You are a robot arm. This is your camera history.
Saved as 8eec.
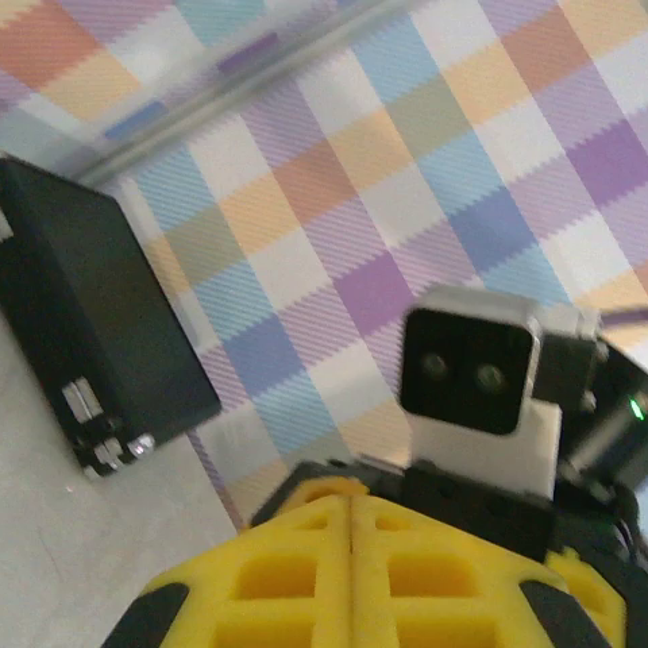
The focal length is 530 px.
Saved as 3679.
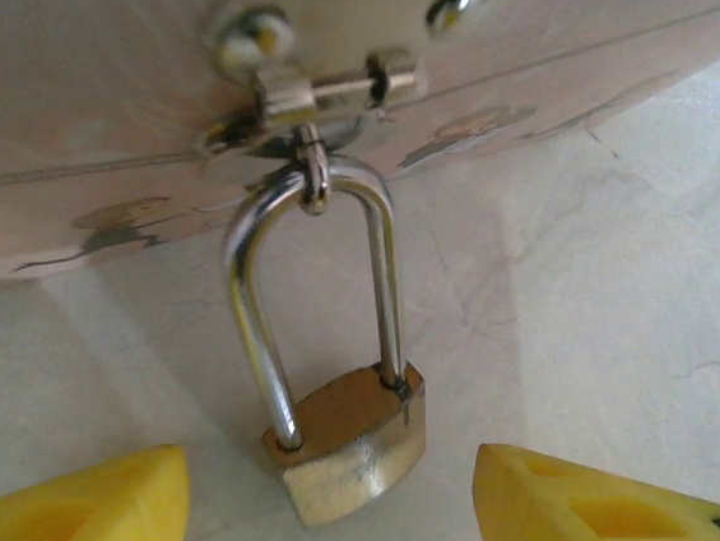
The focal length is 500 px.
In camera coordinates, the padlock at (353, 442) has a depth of nine centimetres.
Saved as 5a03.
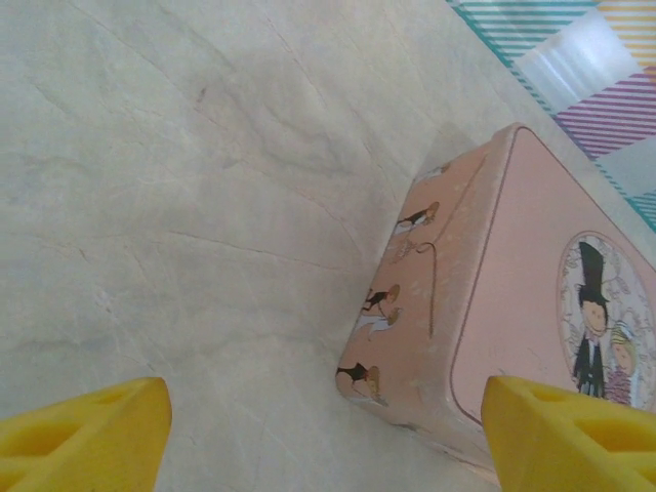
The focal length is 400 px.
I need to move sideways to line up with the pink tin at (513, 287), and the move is nine centimetres to the right.
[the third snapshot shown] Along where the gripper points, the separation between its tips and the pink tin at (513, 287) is ten centimetres.
